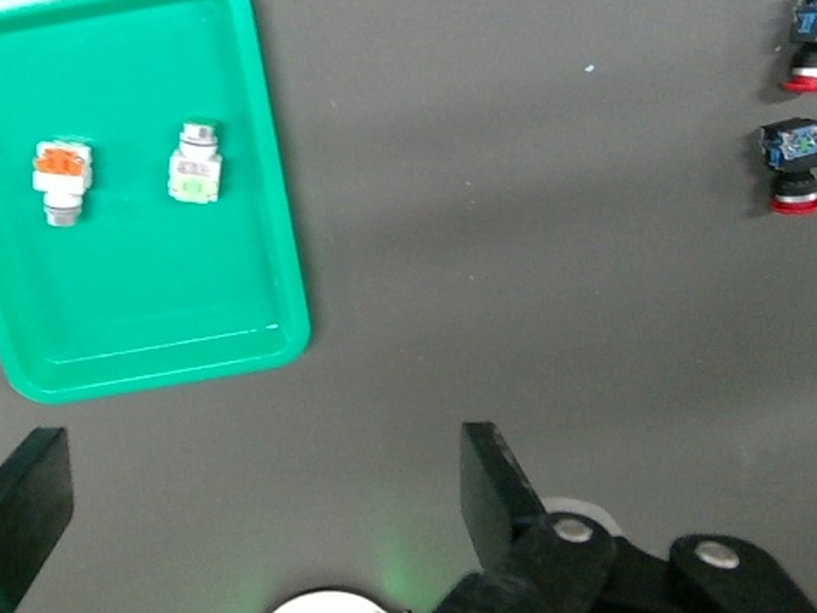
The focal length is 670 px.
if the hand moves 240 mm straight ahead, does it still fall short of the green tray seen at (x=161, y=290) Yes
Checking alignment with the green tray: does the arm go left or right? left
